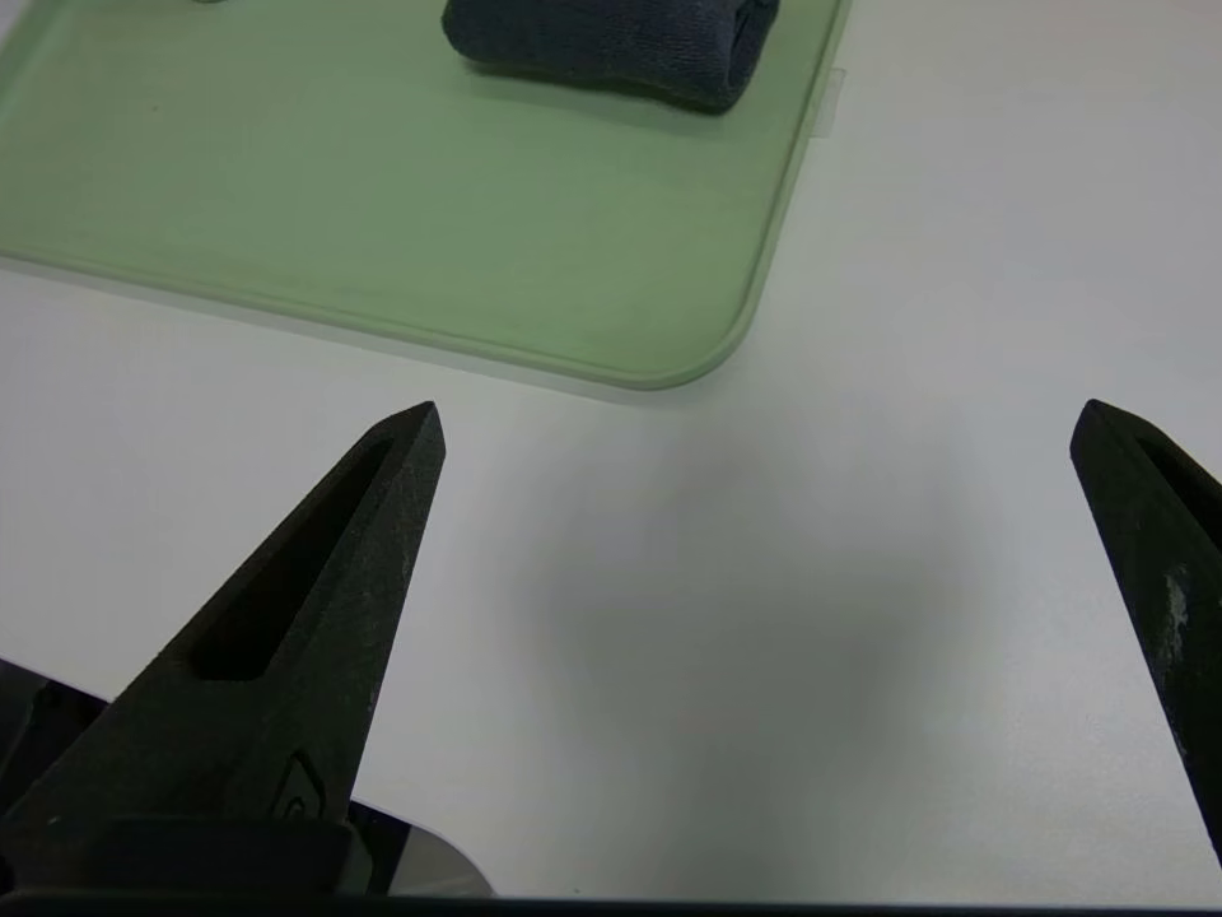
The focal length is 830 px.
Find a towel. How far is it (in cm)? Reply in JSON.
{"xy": [674, 46], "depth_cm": 27.1}
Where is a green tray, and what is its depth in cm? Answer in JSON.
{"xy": [261, 154], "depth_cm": 33.6}
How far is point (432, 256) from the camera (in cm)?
30.2
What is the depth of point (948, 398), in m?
0.25
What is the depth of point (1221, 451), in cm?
23.0
